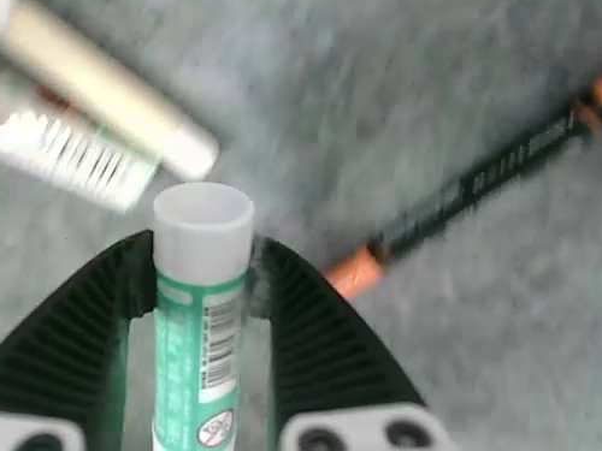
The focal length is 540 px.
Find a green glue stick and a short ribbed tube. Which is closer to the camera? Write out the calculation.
Green glue stick: at (201, 288), depth ≈ 11.6 cm
Short ribbed tube: at (34, 129), depth ≈ 15.0 cm
Compare the depths: 11.6 < 15.0
Closer to the camera: green glue stick
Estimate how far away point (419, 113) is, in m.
0.152
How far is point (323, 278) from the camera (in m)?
0.112
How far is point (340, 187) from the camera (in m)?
0.164
